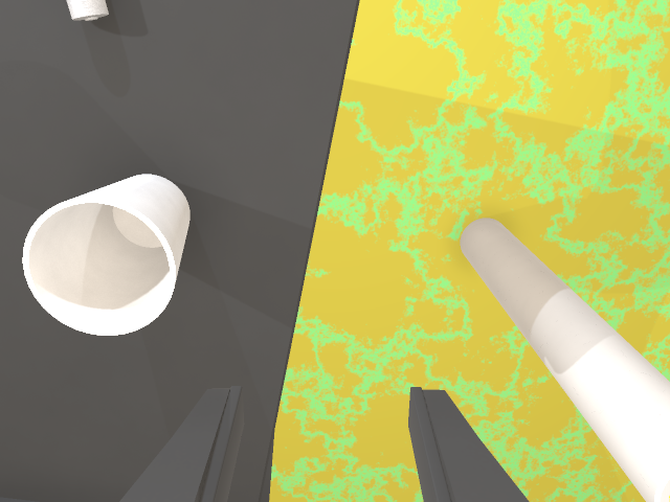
In terms of depth, which comes first from the camera: the surface at x=41, y=391 or the cup seen at x=109, y=255?
(1) the cup seen at x=109, y=255 (2) the surface at x=41, y=391
Answer: (1)
In terms of depth, which comes first from the camera: the surface at x=387, y=486 or the surface at x=556, y=244?
(1) the surface at x=556, y=244 (2) the surface at x=387, y=486
Answer: (1)
In terms of depth, which comes first from the camera: the surface at x=362, y=190 or the surface at x=582, y=449?
(1) the surface at x=362, y=190 (2) the surface at x=582, y=449
Answer: (1)
